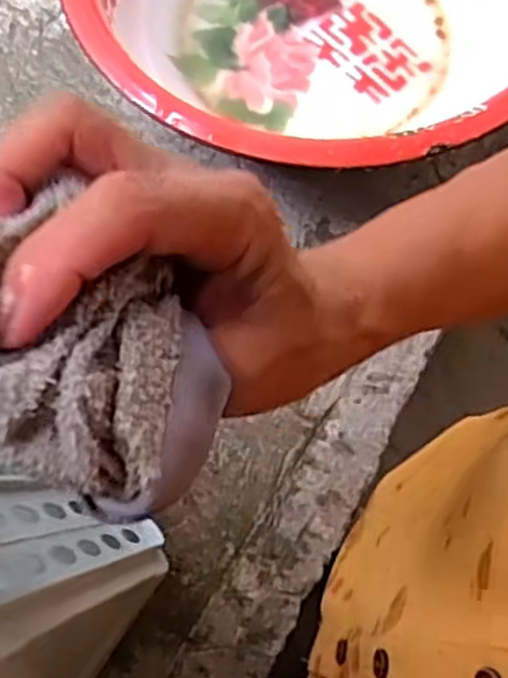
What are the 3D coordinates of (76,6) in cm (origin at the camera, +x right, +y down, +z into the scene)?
(-11.5, -21.6, 50.1)

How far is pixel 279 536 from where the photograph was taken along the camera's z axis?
1.710 feet

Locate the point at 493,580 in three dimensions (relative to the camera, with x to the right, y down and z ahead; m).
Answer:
(0.089, 0.090, 0.315)

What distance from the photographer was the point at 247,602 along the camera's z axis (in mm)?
508

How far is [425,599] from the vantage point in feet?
1.173

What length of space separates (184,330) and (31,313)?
41 millimetres

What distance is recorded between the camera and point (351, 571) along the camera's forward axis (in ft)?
1.584

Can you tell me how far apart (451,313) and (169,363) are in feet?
0.534

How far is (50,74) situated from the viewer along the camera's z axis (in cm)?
62.7

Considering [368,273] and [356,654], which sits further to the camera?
[356,654]

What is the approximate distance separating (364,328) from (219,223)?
0.284 ft

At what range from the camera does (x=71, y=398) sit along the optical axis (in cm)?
17.4

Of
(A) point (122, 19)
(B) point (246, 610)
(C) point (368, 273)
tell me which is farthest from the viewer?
(A) point (122, 19)

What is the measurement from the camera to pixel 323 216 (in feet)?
1.922

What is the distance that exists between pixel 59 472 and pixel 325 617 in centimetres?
32.9

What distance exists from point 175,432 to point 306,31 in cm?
51.2

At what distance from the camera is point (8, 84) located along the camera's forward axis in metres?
0.623

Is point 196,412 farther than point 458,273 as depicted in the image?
No

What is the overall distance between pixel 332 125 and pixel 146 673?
0.404 meters

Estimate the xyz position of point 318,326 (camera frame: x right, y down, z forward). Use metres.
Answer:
(0.018, -0.004, 0.239)

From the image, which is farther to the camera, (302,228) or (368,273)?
(302,228)

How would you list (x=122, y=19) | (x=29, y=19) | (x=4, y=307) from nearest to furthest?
(x=4, y=307), (x=122, y=19), (x=29, y=19)

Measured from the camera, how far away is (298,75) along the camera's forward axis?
612mm
